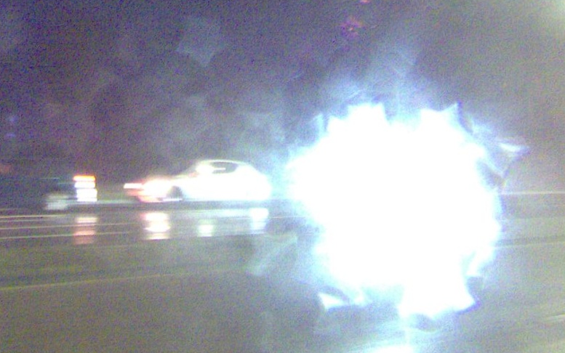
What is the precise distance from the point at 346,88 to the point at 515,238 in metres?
34.1

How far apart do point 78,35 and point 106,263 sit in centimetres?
2544

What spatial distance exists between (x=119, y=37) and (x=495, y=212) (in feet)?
67.8

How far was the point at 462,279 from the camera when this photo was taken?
882 cm

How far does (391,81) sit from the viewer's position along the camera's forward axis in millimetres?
45627

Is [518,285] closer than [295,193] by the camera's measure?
Yes

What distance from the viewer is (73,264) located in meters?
7.94

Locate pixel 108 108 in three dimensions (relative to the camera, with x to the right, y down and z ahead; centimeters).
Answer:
(-880, -330, 3533)

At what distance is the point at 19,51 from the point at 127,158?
26496 millimetres

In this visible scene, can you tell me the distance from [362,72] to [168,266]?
135 ft

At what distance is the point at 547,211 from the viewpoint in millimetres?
17153

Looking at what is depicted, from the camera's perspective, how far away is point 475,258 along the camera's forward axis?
1071 centimetres

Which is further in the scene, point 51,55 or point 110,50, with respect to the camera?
point 51,55

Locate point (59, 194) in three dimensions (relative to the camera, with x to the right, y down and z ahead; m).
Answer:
(-5.74, 0.47, 17.81)

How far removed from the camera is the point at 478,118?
54.5 metres

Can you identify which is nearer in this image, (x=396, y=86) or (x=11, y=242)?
(x=11, y=242)

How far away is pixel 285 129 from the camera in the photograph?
50257 mm

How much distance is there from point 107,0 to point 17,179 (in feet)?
61.6

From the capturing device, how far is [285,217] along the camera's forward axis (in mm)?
14728

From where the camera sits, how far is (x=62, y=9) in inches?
1232

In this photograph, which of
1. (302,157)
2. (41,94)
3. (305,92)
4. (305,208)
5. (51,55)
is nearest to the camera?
(305,208)

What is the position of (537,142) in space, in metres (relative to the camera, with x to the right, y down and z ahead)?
(17.70, -2.41, 55.31)

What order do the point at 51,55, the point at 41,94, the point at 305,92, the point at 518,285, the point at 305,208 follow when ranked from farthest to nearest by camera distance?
the point at 305,92 > the point at 51,55 > the point at 41,94 > the point at 305,208 > the point at 518,285
